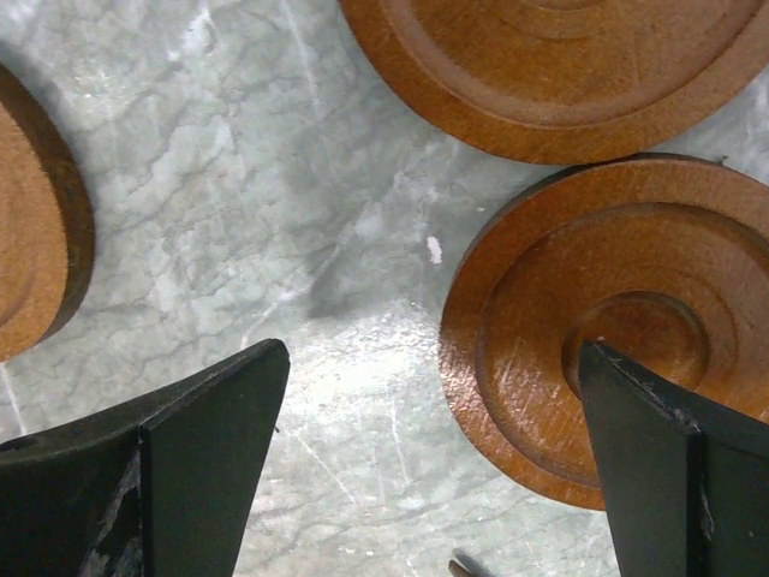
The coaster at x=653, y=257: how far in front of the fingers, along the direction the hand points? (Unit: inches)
0.4 in.
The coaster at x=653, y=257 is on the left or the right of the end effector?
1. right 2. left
1.
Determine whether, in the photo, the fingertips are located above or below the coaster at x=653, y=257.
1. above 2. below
2.
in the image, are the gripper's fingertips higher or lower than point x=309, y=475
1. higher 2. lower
1.
